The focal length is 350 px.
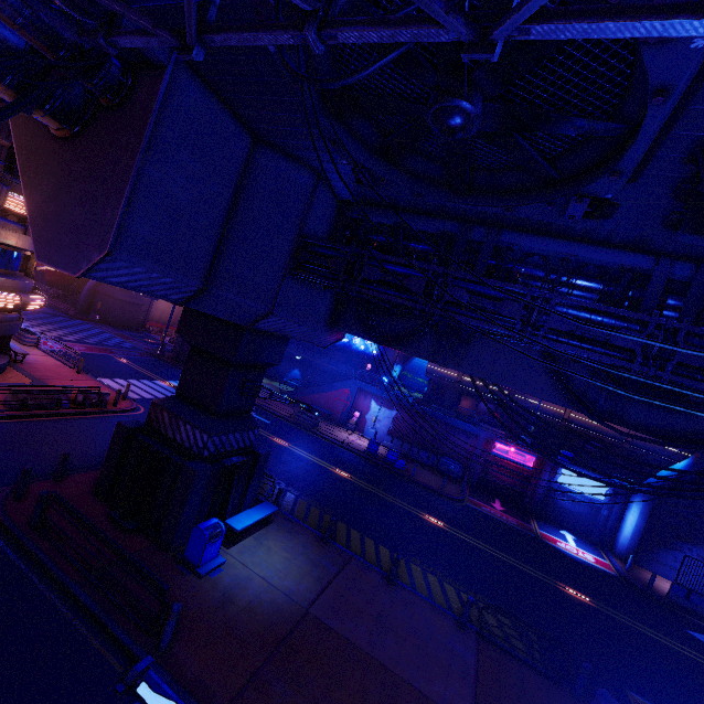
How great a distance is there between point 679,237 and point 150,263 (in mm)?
10748

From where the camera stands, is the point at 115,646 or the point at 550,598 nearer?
the point at 115,646

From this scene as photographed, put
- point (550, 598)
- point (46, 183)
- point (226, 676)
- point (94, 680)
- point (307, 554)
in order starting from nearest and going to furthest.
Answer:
1. point (94, 680)
2. point (226, 676)
3. point (46, 183)
4. point (307, 554)
5. point (550, 598)

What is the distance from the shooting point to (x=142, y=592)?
9.32m

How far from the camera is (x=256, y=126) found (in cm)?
953

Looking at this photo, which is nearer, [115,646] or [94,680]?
[94,680]

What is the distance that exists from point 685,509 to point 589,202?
29.1 metres

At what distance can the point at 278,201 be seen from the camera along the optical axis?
10702mm

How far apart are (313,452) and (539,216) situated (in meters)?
21.6

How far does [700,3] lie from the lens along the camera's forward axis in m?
1.70

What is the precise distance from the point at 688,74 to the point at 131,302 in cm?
5584

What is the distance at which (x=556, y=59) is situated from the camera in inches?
167

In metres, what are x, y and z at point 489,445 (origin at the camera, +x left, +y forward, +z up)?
(-11.86, 30.52, -8.06)

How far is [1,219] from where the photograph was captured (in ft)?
55.4

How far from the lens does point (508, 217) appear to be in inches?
382

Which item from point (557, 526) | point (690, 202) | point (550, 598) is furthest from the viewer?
point (557, 526)

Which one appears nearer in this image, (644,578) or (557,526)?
(644,578)

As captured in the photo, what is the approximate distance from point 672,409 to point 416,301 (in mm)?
7615

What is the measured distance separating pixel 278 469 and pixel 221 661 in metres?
12.1

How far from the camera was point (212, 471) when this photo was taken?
11616mm

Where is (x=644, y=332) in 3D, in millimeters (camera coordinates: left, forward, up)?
(-6353, 7663, 419)

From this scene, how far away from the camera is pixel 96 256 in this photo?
7748 millimetres

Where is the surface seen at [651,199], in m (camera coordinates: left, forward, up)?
(-5.96, 7.03, 3.04)
